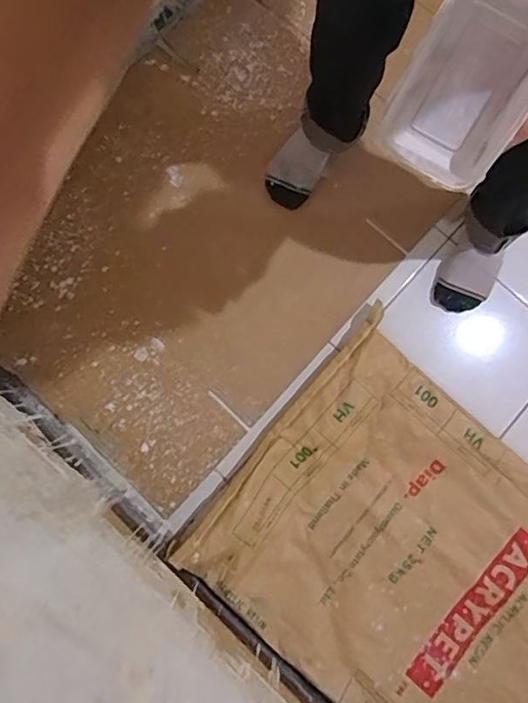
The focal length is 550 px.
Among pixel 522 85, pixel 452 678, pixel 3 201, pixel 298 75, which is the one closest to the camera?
pixel 3 201

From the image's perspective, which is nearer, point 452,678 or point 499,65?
point 499,65

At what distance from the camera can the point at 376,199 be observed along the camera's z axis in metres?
1.029

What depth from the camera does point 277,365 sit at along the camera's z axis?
39.09 inches

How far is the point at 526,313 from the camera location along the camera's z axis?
3.569ft

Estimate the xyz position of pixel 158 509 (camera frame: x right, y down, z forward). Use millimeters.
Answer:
(-182, 272, 976)

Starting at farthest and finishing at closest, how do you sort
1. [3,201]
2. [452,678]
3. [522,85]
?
[452,678]
[522,85]
[3,201]

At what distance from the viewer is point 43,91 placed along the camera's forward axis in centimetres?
25.8

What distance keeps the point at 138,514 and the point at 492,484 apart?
615 millimetres

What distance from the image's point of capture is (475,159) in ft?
1.807

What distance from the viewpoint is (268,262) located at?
1013 mm

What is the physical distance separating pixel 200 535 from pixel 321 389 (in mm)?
310

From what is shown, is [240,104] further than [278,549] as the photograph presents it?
Yes

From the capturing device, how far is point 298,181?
100.8 centimetres

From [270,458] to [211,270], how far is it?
1.163ft

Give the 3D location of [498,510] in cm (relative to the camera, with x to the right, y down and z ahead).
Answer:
(40.4, 27.3, 95.7)

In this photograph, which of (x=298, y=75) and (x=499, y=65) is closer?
(x=499, y=65)

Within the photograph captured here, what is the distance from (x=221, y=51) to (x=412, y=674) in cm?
117.6

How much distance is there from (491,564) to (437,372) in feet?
1.188

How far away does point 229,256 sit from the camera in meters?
1.014

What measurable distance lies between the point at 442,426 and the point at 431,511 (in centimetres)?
14.7

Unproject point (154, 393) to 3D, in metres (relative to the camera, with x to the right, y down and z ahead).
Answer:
(-0.196, 0.073, 0.992)

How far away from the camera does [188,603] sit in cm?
82.4
